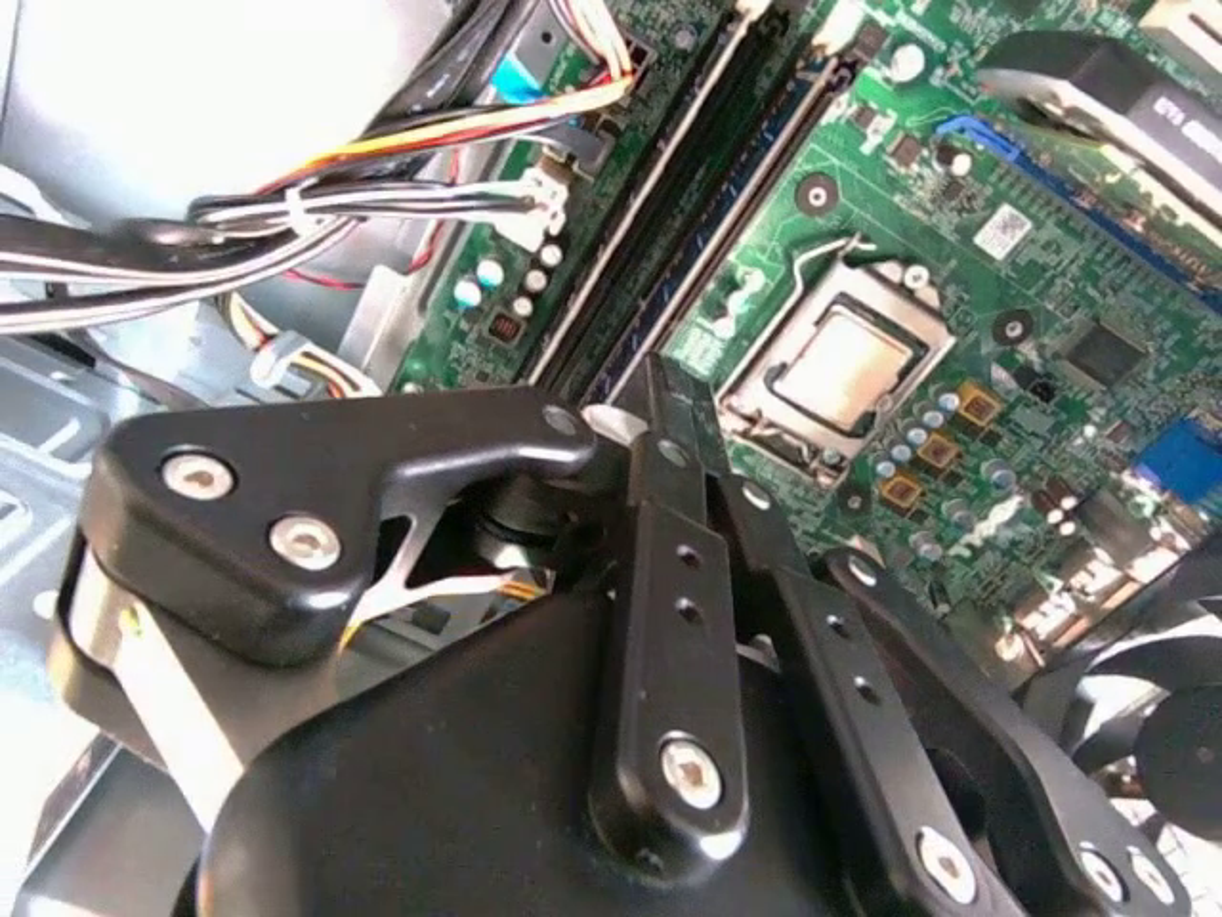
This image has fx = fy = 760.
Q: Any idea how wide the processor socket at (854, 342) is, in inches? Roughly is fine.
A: Maybe 3in.
